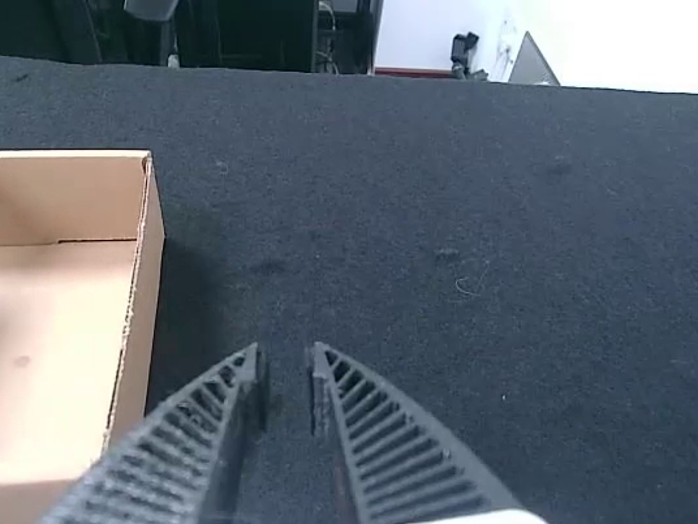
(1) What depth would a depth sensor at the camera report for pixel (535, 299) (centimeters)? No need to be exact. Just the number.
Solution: 29
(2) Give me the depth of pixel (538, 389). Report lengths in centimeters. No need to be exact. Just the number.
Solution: 25
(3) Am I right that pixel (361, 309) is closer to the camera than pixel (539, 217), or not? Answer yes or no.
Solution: yes
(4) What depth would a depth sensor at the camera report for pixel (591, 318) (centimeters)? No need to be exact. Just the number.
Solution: 28
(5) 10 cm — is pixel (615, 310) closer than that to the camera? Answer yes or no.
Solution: no
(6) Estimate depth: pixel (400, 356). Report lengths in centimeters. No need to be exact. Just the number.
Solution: 26
